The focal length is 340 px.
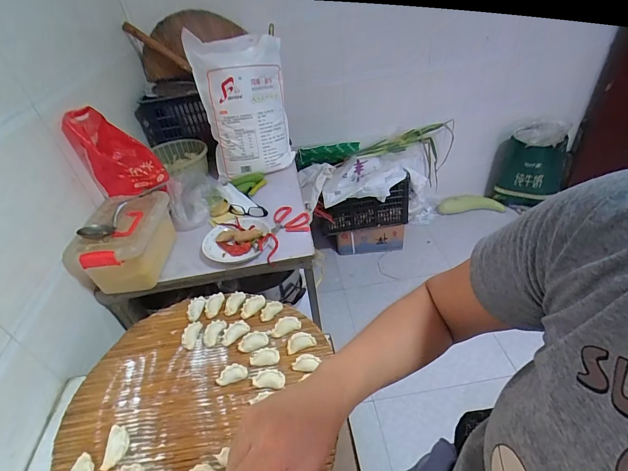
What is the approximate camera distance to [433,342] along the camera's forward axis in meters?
0.386

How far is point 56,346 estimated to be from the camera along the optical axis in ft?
2.577

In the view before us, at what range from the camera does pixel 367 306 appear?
5.663ft

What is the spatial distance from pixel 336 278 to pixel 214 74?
114.7cm

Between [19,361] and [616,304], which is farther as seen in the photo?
[19,361]

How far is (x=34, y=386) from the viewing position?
686 mm

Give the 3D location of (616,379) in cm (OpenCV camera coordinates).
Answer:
(17.5, 8.3, 19.6)

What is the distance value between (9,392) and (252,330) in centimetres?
45.9

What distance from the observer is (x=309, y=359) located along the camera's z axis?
593 mm

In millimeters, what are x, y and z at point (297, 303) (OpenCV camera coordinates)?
(-61, 248, 1236)

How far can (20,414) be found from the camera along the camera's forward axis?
0.642m

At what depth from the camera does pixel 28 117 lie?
833 millimetres

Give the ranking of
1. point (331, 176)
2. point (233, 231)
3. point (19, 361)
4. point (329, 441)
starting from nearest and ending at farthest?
point (329, 441) < point (19, 361) < point (233, 231) < point (331, 176)

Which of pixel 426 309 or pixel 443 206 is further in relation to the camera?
pixel 443 206

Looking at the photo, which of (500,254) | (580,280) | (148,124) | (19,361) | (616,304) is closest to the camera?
(616,304)

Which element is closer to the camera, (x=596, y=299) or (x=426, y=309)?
(x=596, y=299)

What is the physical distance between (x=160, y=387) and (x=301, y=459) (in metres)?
0.453

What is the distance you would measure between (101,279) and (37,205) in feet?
0.739

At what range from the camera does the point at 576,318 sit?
22.6 centimetres

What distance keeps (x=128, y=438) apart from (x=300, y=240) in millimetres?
631

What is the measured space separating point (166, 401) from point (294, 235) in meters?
0.565

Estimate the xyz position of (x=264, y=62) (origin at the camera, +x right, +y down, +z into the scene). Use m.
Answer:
(-0.172, -0.605, 1.187)

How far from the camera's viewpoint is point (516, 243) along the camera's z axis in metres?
0.289
